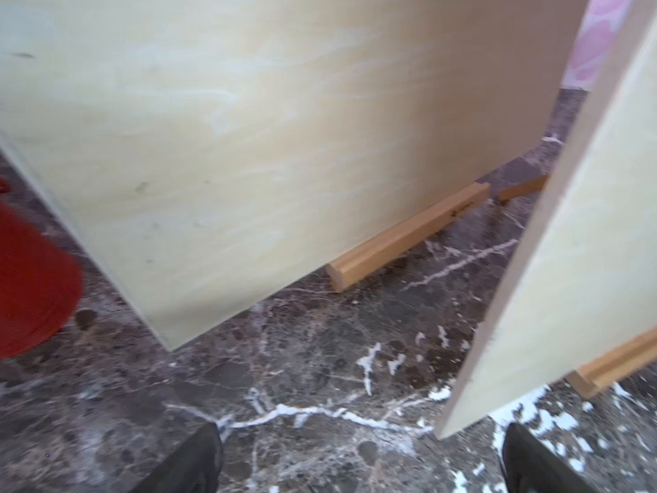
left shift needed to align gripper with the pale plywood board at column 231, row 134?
Yes

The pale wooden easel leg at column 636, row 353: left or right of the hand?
right

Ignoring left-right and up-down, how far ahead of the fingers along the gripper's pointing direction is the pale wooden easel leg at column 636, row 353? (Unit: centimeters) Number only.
14.3

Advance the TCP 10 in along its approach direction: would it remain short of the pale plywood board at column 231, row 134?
No

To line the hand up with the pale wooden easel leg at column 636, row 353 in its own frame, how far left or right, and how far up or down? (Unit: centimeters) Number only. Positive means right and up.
[24.4, -9.7]

